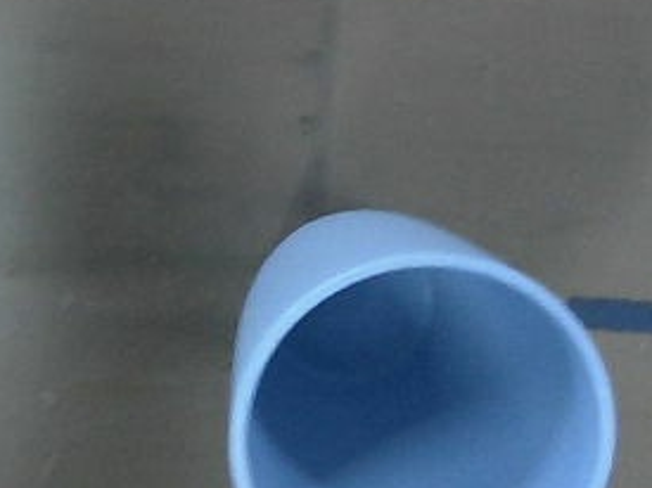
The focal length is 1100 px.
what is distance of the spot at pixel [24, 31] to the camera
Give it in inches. approx. 11.7 inches
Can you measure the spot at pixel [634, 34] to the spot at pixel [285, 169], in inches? approx. 4.3 inches
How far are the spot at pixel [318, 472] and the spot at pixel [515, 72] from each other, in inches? approx. 5.0 inches
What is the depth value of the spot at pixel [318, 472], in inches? approx. 10.9 inches
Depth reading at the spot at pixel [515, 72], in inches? approx. 12.4 inches
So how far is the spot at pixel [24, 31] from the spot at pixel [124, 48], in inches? approx. 1.1 inches
